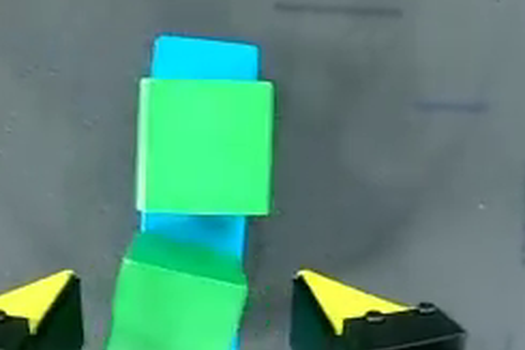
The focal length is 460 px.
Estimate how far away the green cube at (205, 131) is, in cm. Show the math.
Actual span ≈ 3.0 cm
Opposite edges: (205, 80), (205, 213)
Apparent span = 213 − 80 = 133 px
Distance from the camera = focal length × actual span ÷ apparent span = 460 × 3.0 ÷ 133 = 10.4 cm
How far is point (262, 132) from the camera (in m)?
0.10
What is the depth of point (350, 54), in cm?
16.1
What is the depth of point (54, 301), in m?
0.09
